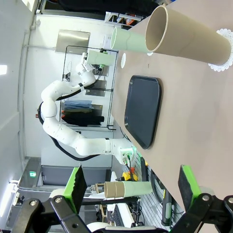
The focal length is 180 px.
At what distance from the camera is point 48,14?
4.002 m

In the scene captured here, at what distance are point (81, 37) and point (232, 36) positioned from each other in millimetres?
4682

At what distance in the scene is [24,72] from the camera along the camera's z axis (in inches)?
156.36

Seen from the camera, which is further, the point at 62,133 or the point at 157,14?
the point at 62,133

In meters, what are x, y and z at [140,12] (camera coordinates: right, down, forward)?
(0.351, -1.598, 2.368)

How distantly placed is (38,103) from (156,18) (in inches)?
183.95

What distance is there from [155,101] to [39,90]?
4410mm

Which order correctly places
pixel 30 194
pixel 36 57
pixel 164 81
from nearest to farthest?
pixel 164 81
pixel 30 194
pixel 36 57

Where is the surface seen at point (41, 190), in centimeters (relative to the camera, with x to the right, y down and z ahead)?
(-172.1, 164.1, 349.4)

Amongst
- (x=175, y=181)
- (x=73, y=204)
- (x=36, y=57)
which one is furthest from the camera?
(x=36, y=57)

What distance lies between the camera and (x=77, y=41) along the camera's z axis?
4.363m

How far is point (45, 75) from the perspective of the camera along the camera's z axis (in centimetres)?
433.8

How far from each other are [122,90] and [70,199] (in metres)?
0.963

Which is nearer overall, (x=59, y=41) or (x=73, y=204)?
(x=73, y=204)

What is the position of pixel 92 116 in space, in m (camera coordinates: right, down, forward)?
(-0.644, -0.007, 4.611)

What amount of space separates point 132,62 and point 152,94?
33.7 centimetres

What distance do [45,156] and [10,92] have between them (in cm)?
215.7

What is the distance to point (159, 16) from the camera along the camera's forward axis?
285mm

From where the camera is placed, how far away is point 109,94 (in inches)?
183.82

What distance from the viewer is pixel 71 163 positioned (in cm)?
493.8

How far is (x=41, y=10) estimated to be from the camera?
12.989 feet

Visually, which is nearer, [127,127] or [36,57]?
[127,127]

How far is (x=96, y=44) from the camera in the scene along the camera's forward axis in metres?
4.493
